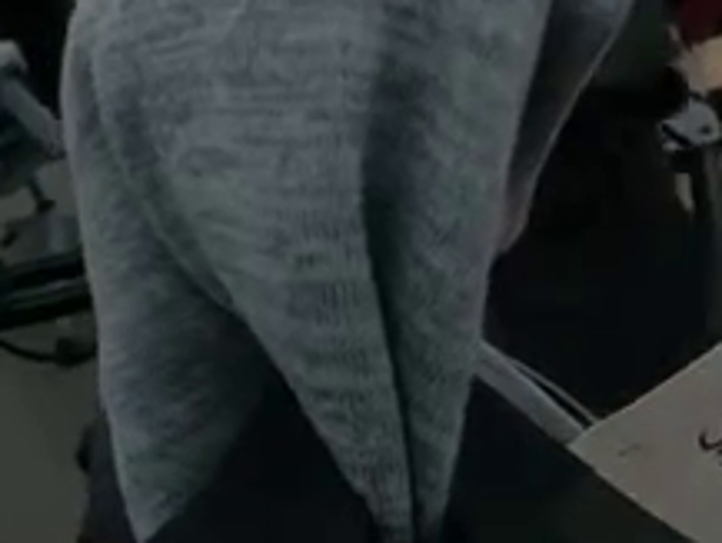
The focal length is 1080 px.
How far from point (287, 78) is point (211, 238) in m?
0.015

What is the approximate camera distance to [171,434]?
103 millimetres

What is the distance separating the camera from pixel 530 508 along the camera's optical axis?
0.236 ft

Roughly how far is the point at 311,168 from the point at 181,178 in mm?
12

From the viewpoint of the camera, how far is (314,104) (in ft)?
0.283

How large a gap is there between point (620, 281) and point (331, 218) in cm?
19.2

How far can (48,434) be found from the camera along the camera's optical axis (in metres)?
2.123

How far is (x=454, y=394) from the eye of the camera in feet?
0.283

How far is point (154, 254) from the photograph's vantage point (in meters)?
0.097

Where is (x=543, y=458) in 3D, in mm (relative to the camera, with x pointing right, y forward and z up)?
(13, 80, -13)

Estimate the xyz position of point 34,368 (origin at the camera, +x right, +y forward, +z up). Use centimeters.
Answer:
(-71.7, 233.1, -21.0)

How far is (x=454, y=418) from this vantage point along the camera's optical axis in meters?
0.083

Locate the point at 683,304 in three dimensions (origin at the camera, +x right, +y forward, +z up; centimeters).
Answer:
(7.5, 26.1, -0.7)

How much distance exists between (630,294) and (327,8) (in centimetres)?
19.2

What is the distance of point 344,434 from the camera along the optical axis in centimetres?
8.0

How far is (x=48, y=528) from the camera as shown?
6.289ft

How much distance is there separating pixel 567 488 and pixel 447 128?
0.096 feet
